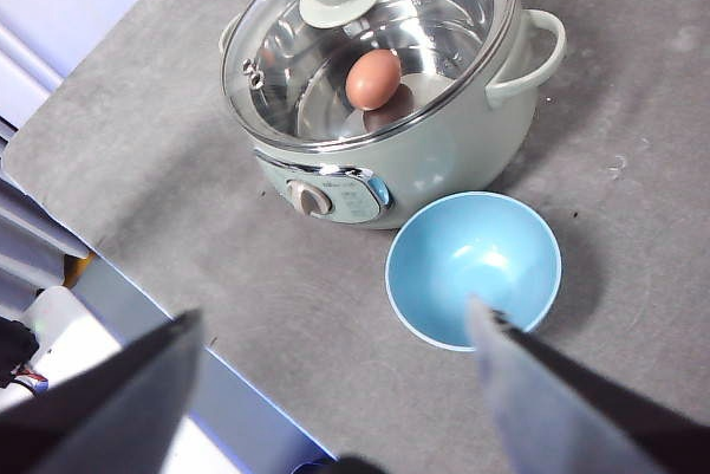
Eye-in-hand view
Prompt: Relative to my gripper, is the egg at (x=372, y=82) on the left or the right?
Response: right

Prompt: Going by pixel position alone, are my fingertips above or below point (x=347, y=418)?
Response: above

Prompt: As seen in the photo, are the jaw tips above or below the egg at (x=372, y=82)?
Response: below

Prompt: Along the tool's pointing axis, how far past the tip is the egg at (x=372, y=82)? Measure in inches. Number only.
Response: 13.7

